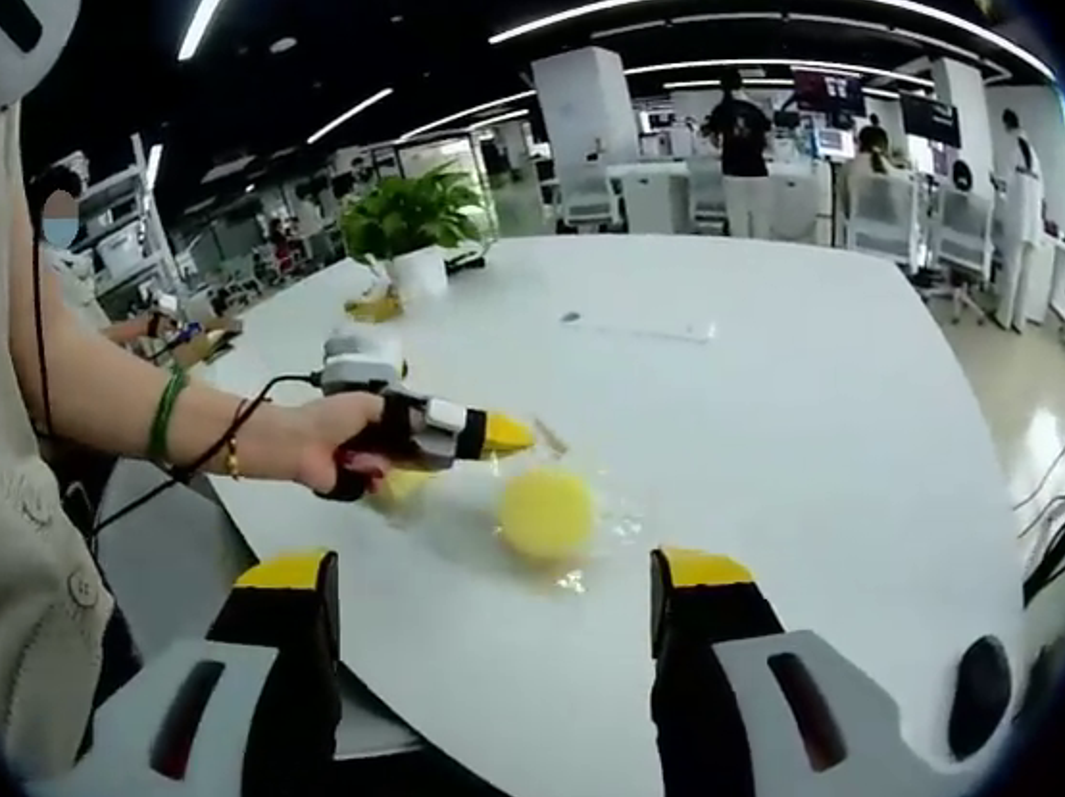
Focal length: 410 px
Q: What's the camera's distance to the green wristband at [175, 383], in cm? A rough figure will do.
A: 23 cm.
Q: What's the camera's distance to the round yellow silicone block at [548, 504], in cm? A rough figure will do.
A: 31 cm.
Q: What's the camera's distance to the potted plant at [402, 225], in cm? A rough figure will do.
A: 84 cm.
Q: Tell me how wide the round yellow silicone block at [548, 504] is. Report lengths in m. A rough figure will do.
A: 0.07 m.
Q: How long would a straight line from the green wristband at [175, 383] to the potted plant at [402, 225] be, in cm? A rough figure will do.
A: 69 cm.
